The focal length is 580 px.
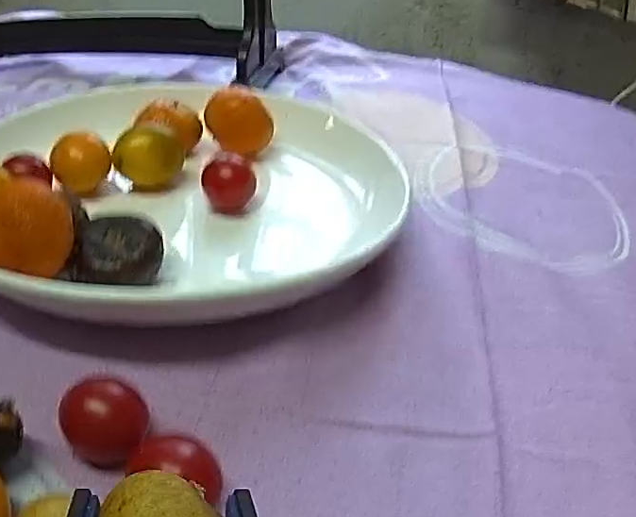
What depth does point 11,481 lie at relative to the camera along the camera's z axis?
0.162 metres

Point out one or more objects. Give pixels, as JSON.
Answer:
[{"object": "plate", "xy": [312, 247]}]

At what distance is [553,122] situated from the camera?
485mm

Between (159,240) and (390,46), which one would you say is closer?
(159,240)

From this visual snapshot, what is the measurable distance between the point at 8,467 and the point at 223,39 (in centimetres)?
41.0

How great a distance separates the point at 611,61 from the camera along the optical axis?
0.976 meters

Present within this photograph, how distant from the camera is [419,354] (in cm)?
24.2

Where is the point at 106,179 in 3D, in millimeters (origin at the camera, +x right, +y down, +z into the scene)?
(-122, -49, 326)

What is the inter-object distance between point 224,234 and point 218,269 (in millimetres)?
30

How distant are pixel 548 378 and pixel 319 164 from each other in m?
0.188

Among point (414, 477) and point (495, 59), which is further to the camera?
point (495, 59)

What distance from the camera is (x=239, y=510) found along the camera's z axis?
10.3cm

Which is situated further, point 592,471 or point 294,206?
point 294,206

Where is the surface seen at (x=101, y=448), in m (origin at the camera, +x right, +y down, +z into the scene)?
(-0.067, 0.059, 0.166)

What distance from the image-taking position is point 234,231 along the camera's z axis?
0.293 meters

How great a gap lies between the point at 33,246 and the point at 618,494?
0.247 m

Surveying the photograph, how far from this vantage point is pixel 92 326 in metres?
0.228

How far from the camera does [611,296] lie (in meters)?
0.291
